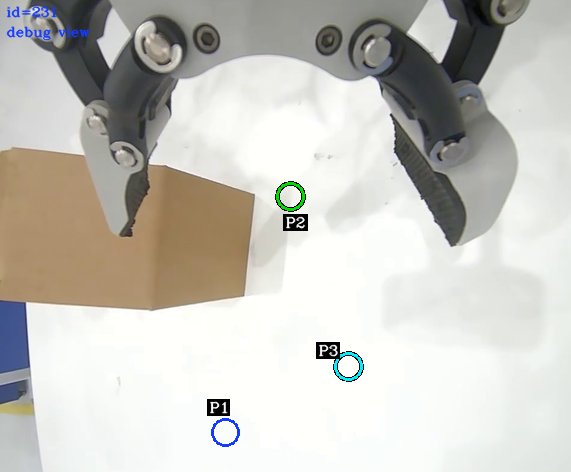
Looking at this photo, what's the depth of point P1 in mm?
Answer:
From the viewpoint of this photo, point P1 is 221 millimeters away.
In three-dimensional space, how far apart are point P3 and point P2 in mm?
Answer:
The Euclidean distance from point P3 to point P2 measures 117 millimeters.
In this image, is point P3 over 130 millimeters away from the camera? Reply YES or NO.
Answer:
YES.
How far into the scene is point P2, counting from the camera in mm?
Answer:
The photo places point P2 at a depth of 207 millimeters.
